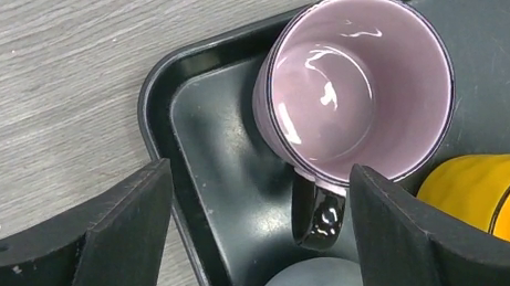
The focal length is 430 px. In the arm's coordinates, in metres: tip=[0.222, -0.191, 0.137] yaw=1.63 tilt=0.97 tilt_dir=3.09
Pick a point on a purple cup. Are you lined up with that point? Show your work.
Purple cup: pixel (355, 88)
Where the gripper would land if lowered vertically: (230, 163)
Gap right in the image ≈ 0.076 m
Gap up in the image ≈ 0.047 m
Image right, in the arm's axes = (cos(yaw), sin(yaw)) = (cos(1.63), sin(1.63)) = (-0.059, 0.998)
Image up, in the arm's axes = (-sin(yaw), cos(yaw)) = (-0.998, -0.059)
Move = gap right × image right + gap up × image up = 0.076 × (-0.059, 0.998) + 0.047 × (-0.998, -0.059) = (-0.051, 0.073) m
New position = tip + move = (0.222, -0.191) + (-0.051, 0.073) = (0.171, -0.118) m
Distance to move = √((-0.051)² + 0.073²) = 0.089 m
Lined up (within 0.02 m)? 0.089 ≥ 0.02, so no
